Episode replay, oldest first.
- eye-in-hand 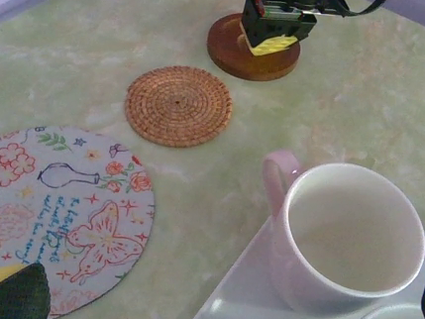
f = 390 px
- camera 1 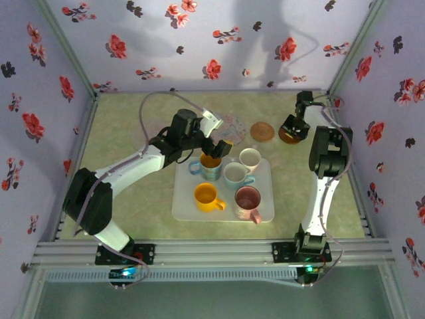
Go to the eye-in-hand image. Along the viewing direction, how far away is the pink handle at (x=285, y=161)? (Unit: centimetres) 25.4 centimeters
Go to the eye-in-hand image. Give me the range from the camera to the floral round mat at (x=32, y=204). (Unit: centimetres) 32.4 centimeters
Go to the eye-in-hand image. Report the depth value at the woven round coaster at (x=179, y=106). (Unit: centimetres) 39.1 centimeters
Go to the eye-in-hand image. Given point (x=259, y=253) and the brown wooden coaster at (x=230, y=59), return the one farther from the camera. The brown wooden coaster at (x=230, y=59)
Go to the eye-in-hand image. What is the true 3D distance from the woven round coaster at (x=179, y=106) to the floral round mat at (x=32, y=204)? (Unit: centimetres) 15.9 centimeters
